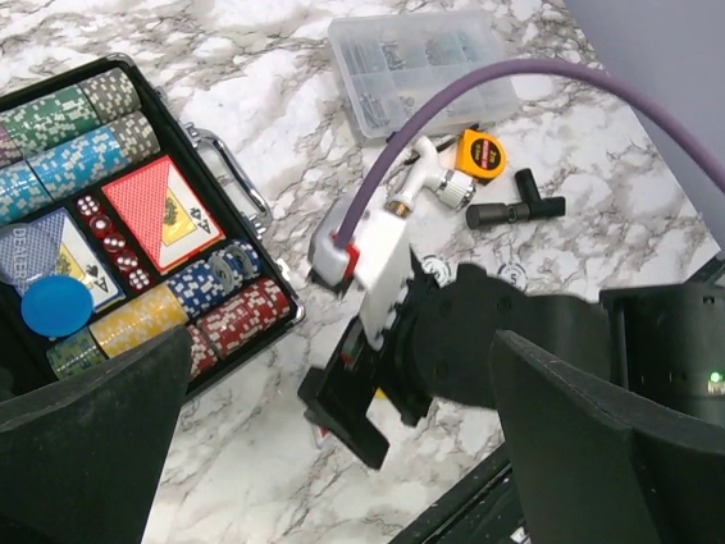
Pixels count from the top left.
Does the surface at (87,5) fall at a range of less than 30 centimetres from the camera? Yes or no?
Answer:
No
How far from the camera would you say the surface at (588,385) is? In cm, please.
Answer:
Maybe 9.8 centimetres.
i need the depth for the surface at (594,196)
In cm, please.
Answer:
Depth: 65.0 centimetres.
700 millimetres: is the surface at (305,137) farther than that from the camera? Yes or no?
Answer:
No
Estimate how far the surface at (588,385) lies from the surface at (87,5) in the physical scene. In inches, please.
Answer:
22.9 inches or so.
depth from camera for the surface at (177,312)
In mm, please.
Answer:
410 millimetres.
